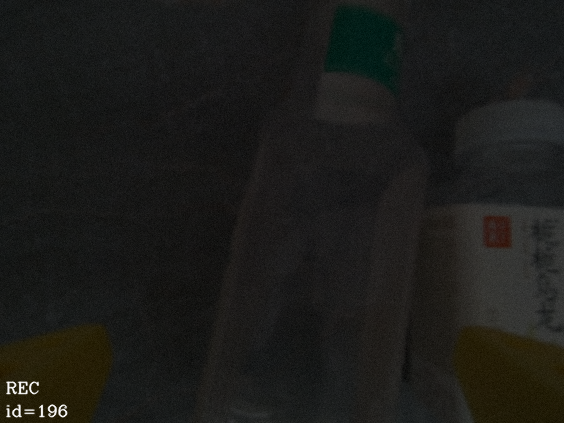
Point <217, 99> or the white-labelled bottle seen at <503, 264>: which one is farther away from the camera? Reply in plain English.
Of the two, point <217, 99> and the white-labelled bottle seen at <503, 264>, the farther is point <217, 99>.

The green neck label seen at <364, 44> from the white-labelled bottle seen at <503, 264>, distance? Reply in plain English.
The actual distance between the green neck label seen at <364, 44> and the white-labelled bottle seen at <503, 264> is close to 90 millimeters.

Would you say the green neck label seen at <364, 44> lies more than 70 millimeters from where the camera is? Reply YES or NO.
YES

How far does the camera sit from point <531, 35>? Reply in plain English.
Seen from the camera, point <531, 35> lies at a depth of 184 millimeters.

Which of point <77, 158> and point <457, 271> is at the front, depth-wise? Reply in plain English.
In the depth comparison of point <77, 158> and point <457, 271>, the closer one is point <457, 271>.

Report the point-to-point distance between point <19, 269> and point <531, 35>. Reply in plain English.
A straight line from point <19, 269> to point <531, 35> would be 274 millimeters long.

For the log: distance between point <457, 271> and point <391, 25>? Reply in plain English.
A straight line from point <457, 271> to point <391, 25> would be 91 millimeters long.

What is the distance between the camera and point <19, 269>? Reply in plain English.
The depth of point <19, 269> is 145 millimeters.

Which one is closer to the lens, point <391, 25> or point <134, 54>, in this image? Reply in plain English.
Between point <391, 25> and point <134, 54>, the one more in the foreground is point <391, 25>.

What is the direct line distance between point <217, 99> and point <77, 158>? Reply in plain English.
The real-world distance between point <217, 99> and point <77, 158> is approximately 67 millimeters.

